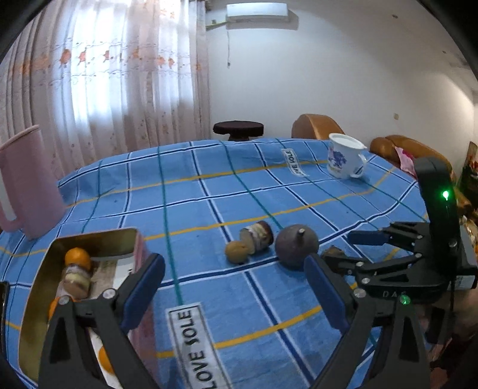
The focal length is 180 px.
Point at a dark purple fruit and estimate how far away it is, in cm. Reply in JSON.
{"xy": [296, 244], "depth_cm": 17.6}
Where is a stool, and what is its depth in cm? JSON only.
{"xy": [237, 129], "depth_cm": 190.4}
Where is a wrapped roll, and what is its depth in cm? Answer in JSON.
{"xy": [258, 238], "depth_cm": 20.0}
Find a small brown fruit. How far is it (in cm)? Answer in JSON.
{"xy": [236, 253], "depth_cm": 19.7}
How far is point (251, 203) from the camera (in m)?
0.306
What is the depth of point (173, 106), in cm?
158.7
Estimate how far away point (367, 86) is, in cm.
163.5
